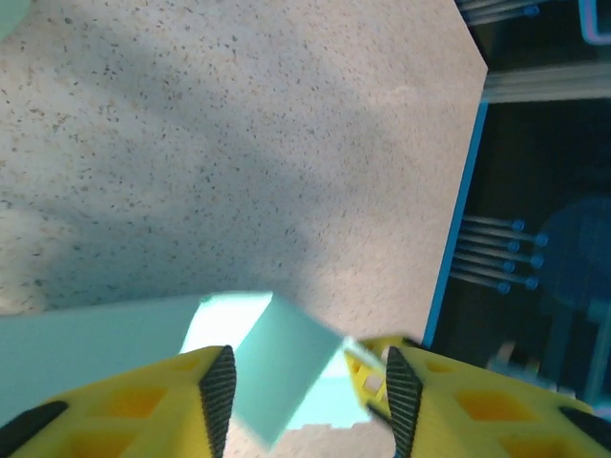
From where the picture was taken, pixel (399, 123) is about 47 cm away.
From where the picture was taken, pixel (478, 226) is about 68 cm away.
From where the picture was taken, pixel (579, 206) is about 59 cm away.
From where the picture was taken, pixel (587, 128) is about 61 cm away.
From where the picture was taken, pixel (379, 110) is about 43 cm away.
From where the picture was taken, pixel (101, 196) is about 22 cm away.
